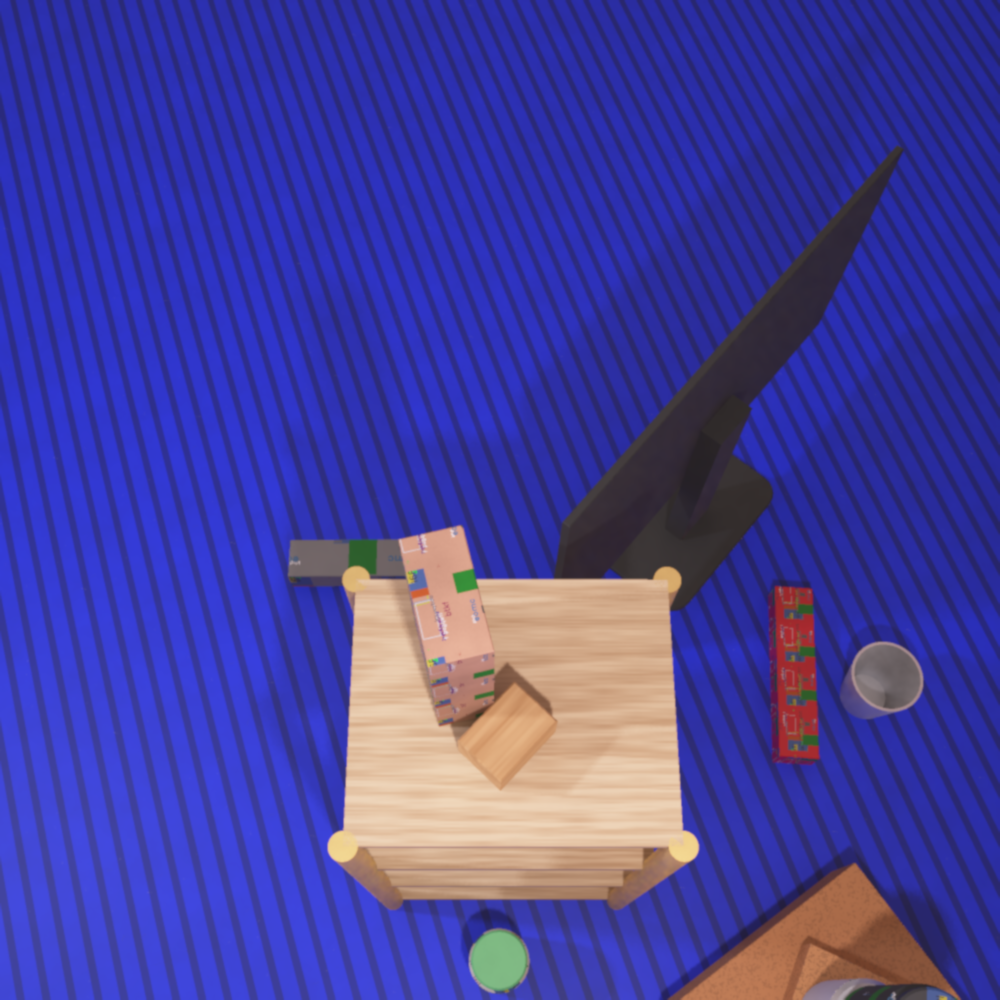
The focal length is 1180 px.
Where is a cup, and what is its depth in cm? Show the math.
Pixel: (881, 681)
Edge pixels: (866, 718), (902, 647)
Size in pixels = sqrt((902 - 866)^2 + (718 - 647)^2) = 80 px
Real size: about 9.0 cm
Depth = focal length * real size / size in pixels = 1180 * 9.0 / 80 = 132.8 cm
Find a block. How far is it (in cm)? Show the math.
Pixel: (507, 735)
Edge pixels: (477, 767), (537, 702)
Size in pixels = sqrt((537 - 477)^2 + (767 - 702)^2) = 88 px
Real size: about 6.3 cm
Depth = focal length * real size / size in pixels = 1180 * 6.3 / 88 = 84.5 cm
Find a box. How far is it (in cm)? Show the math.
Pixel: (450, 623)
Edge pixels: (417, 633), (485, 617)
Size in pixels = sqrt((485 - 417)^2 + (633 - 617)^2) = 70 px
Real size: about 4.3 cm
Depth = focal length * real size / size in pixels = 1180 * 4.3 / 70 = 72.5 cm
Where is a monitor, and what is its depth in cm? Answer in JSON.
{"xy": [710, 433], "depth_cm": 119.8}
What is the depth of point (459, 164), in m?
1.67
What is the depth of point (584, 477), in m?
1.49
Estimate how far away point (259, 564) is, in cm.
143.5
